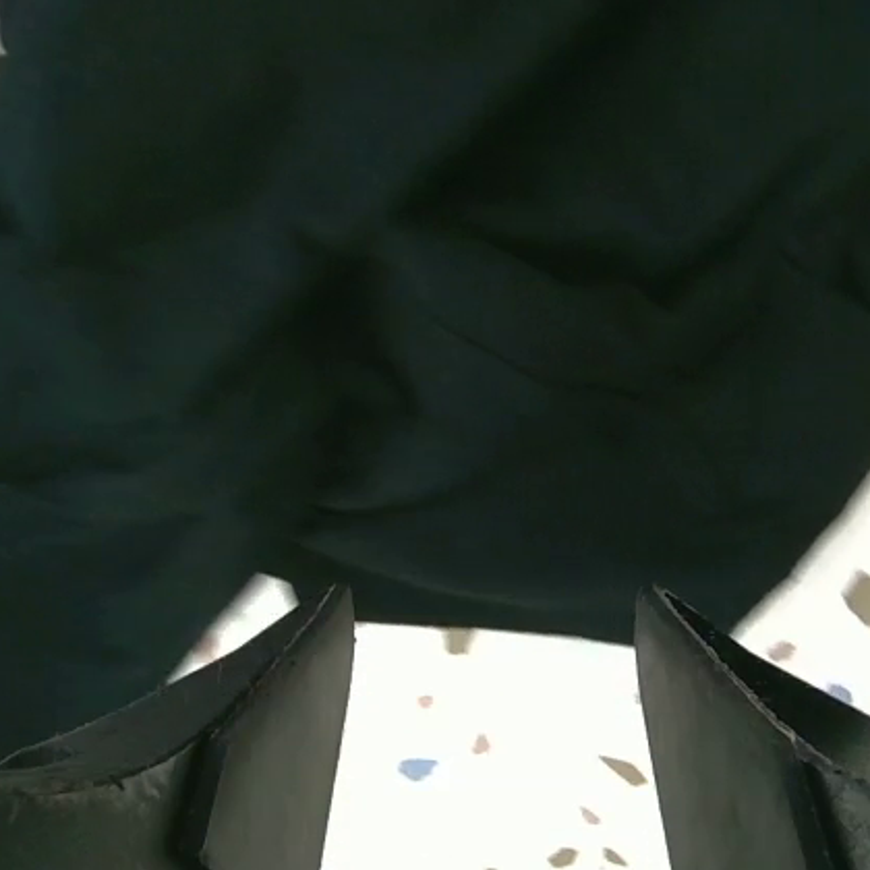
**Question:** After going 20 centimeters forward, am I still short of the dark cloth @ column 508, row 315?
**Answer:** No.

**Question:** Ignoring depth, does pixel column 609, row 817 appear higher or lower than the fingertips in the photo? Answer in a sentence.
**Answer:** In the photo, pixel column 609, row 817 appears lower than the fingertips.

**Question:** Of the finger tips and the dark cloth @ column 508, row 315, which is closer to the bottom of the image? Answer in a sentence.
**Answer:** The finger tips are closer to the bottom edge than the dark cloth @ column 508, row 315.

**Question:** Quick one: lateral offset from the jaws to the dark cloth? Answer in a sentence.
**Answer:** The left-right offset of the dark cloth with respect to the end effector is 0.3 centimeters right.

